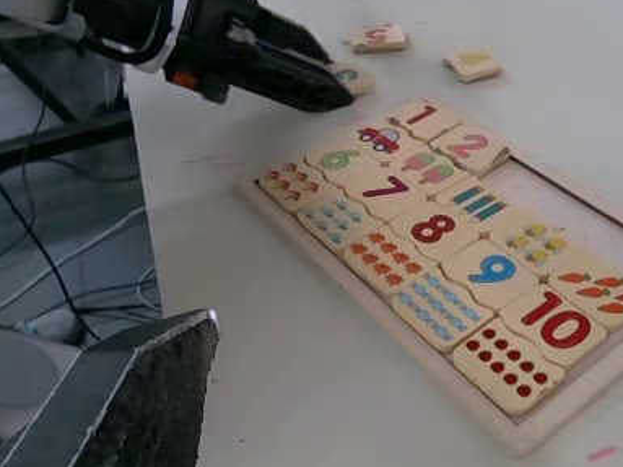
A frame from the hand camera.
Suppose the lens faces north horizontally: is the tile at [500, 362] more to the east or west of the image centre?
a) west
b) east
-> b
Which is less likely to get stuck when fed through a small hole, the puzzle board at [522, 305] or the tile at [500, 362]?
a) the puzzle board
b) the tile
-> b
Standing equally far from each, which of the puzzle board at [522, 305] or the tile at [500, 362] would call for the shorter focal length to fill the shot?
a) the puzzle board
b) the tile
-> a
